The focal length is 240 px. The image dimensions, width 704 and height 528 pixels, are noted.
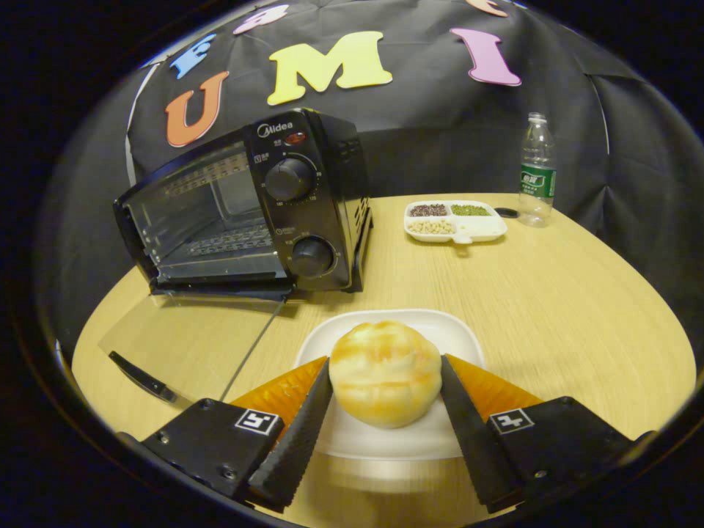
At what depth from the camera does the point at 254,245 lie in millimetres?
328

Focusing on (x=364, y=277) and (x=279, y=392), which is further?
(x=364, y=277)

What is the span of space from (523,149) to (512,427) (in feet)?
1.402

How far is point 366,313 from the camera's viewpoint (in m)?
0.224

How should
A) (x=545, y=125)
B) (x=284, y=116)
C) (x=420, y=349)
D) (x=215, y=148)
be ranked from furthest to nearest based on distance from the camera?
(x=545, y=125), (x=215, y=148), (x=284, y=116), (x=420, y=349)

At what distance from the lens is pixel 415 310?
21.0 cm

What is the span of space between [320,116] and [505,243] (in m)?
0.307

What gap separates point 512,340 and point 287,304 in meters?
0.245

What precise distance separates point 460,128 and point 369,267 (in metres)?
0.520

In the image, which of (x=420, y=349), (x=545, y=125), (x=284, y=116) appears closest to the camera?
(x=420, y=349)

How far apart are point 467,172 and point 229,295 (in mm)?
635

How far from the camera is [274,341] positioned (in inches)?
8.76

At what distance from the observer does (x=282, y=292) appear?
0.250 meters

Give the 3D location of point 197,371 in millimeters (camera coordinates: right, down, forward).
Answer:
(-176, 129, 191)

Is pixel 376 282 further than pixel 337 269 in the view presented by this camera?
Yes

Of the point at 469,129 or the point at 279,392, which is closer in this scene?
the point at 279,392

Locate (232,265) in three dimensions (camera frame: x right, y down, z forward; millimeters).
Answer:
(-161, 1, 285)

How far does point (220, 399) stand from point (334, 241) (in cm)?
20.6

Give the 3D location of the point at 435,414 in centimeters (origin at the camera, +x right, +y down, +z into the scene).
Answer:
(5.0, 11.1, 11.5)

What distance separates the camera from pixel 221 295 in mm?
266

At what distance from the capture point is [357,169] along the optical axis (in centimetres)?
30.5

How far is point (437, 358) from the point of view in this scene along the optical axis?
125mm

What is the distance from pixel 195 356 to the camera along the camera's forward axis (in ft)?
0.694
